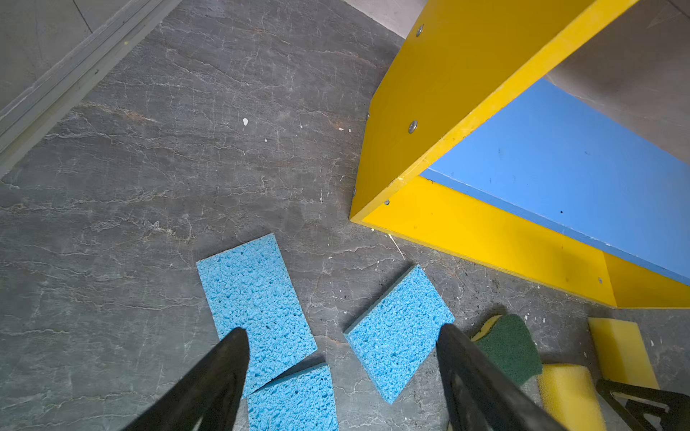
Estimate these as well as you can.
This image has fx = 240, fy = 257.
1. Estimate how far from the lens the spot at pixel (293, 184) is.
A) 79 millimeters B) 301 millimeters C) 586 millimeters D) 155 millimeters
B)
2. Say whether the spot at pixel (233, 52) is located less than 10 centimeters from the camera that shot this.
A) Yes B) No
B)
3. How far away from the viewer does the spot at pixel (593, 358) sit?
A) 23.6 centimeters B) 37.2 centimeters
B)
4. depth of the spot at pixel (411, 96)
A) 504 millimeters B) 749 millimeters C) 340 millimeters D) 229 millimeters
D)
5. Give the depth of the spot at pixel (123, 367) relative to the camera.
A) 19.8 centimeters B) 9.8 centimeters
A)
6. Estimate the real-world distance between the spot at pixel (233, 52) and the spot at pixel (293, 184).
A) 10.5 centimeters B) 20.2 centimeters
B)
